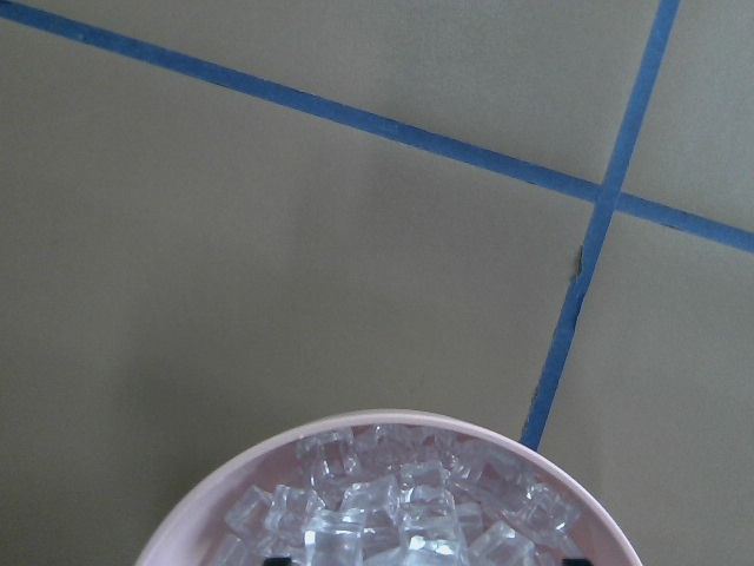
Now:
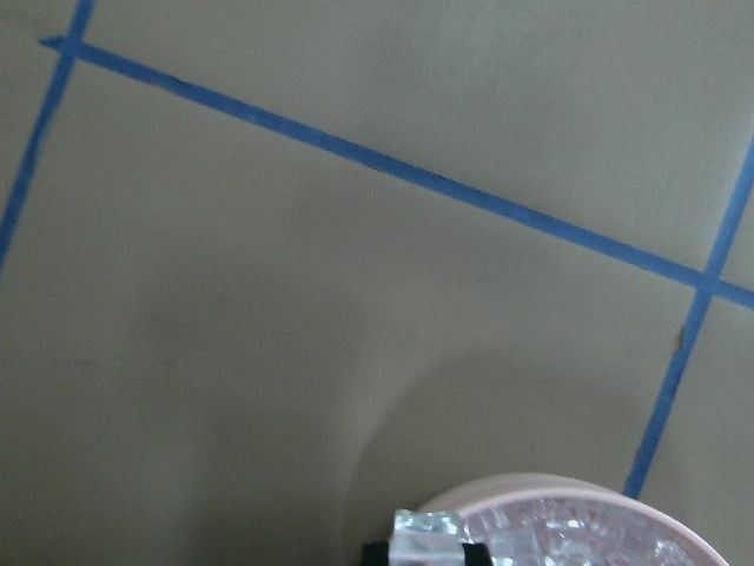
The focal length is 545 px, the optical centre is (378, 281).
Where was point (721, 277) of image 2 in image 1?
[623, 189]
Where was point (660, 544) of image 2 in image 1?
[533, 486]
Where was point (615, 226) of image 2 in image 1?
[497, 137]
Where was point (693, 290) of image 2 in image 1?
[591, 205]
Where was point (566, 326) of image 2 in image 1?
[447, 253]
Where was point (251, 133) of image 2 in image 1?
[81, 53]
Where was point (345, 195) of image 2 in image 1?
[190, 116]
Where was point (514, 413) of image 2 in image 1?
[393, 354]
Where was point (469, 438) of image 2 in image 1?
[344, 384]
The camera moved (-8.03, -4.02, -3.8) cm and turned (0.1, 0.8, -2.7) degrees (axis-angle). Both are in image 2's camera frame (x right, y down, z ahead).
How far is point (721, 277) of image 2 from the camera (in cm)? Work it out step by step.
Match in image 1: (623, 189)
Lens distortion: small
With the camera's turn undone = (623, 189) rotated by (-0.1, -0.8, 2.7) degrees = (618, 202)
Parallax in x = 618 - 721 = -103 px
Pixels from centre = 618 - 378 = 240 px
Depth = (focal length * move right - pixels from centre * move ahead) / parallax = (545 * (-8.03) - 240 * (-3.8)) / (-103) = (-4376.35 - (-912)) / (-103) = -3464.35 / (-103) = 33.6 cm
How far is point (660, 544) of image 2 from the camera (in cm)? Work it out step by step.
Match in image 1: (533, 486)
Lens distortion: small
With the camera's turn undone = (533, 486) rotated by (-0.1, -0.8, 2.7) degrees = (515, 493)
Parallax in x = 515 - 660 = -145 px
Pixels from centre = 515 - 378 = 137 px
Depth = (focal length * move right - pixels from centre * move ahead) / parallax = (545 * (-8.03) - 137 * (-3.8)) / (-145) = (-4376.35 - (-520.6)) / (-145) = -3855.75 / (-145) = 26.6 cm
